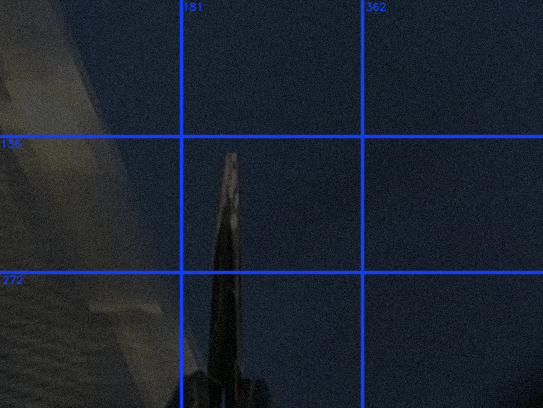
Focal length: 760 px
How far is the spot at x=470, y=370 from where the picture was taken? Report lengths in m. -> roughly 0.595m
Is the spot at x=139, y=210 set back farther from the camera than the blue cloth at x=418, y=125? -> no
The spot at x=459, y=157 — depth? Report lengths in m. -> roughly 0.605m
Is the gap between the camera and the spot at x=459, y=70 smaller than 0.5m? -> no
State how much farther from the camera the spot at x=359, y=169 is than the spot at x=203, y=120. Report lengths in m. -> roughly 0.086m
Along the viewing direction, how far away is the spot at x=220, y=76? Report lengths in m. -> roughly 0.450m
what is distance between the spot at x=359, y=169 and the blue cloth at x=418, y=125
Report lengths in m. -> roughly 0.078m
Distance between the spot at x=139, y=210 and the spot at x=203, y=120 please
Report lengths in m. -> roughly 0.069m
